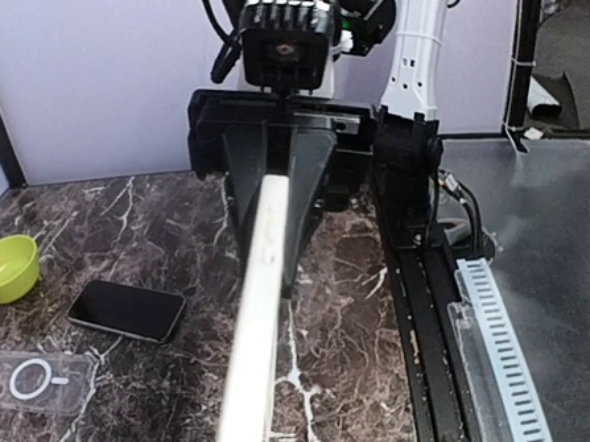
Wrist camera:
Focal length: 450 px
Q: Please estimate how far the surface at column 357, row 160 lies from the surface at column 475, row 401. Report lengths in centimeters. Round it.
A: About 29 centimeters.
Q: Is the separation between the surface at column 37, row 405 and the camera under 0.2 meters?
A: no
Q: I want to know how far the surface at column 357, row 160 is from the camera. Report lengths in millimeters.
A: I'd say 241 millimeters.
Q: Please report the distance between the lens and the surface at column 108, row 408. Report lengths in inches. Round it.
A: The depth is 16 inches.
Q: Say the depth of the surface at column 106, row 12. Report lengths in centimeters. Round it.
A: Close to 67 centimeters.
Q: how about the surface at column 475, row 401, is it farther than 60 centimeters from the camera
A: no
